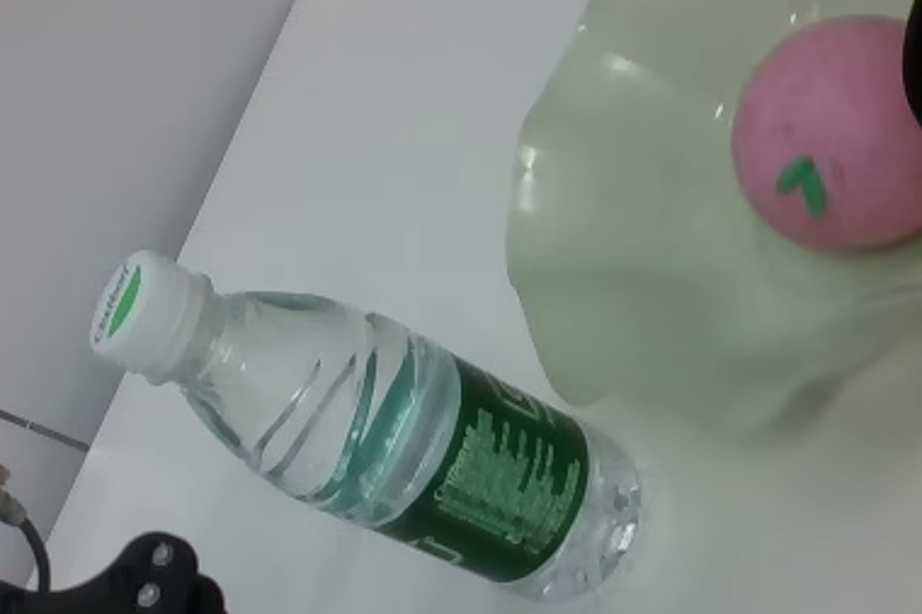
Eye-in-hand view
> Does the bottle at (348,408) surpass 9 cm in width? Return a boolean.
False
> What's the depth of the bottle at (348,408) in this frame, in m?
Around 0.410 m.
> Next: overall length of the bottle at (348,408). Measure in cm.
Around 18.0 cm.
